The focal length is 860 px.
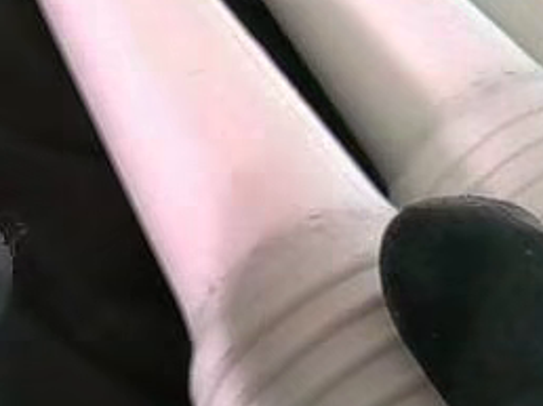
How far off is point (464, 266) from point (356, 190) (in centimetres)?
3.7

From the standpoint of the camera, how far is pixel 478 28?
0.167 metres

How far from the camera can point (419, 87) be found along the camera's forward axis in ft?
0.458

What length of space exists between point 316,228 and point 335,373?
2.1 centimetres

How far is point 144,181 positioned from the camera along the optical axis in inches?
5.36

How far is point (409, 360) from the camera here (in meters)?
0.098

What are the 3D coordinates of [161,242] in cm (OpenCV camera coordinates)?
(-1.7, 0.6, 13.0)

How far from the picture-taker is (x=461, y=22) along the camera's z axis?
0.168 metres

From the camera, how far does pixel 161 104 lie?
5.51 inches

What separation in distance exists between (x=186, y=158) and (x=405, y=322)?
50mm

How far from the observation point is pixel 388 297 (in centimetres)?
9.8

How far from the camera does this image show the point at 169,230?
0.418 feet

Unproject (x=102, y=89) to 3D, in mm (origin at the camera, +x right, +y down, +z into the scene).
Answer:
(-31, -21, 150)

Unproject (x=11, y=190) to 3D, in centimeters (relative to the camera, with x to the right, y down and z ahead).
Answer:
(-5.0, -0.2, 15.9)

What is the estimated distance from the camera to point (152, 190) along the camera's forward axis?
0.438 feet

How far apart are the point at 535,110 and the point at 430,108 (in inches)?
0.62

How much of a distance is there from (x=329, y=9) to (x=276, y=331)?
8.6 cm
